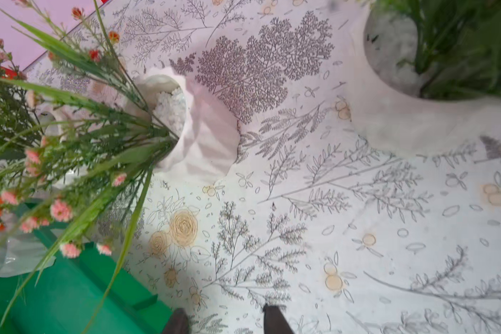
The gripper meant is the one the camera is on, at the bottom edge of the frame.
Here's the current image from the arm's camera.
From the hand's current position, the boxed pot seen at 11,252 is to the left.
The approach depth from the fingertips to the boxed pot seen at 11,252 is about nineteen centimetres.
